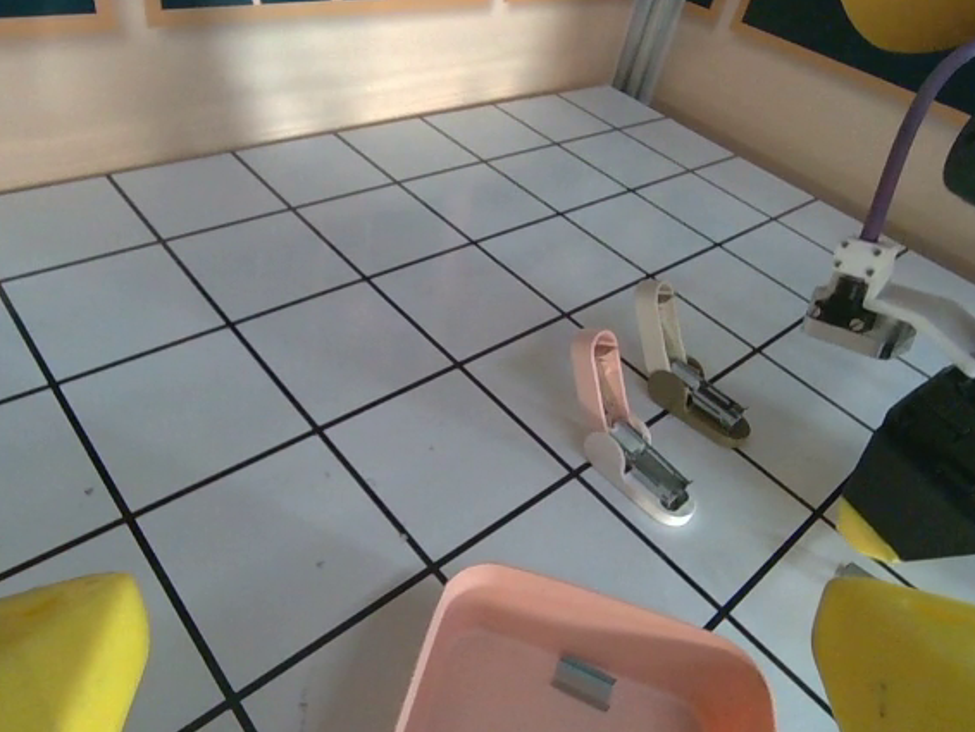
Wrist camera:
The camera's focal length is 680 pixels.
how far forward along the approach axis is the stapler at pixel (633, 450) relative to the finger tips 24 cm ahead.
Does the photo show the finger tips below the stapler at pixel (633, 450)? Yes.
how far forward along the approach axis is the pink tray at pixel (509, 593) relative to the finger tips 14 cm ahead.
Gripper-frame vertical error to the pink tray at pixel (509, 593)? Go 14 cm down.
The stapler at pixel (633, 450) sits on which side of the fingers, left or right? From what I can see, right.
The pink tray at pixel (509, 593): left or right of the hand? That's right.
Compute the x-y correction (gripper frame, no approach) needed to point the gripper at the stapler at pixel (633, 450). It's 8 cm right and 13 cm down.
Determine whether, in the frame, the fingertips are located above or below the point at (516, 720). In the frame, the fingertips are above the point at (516, 720).
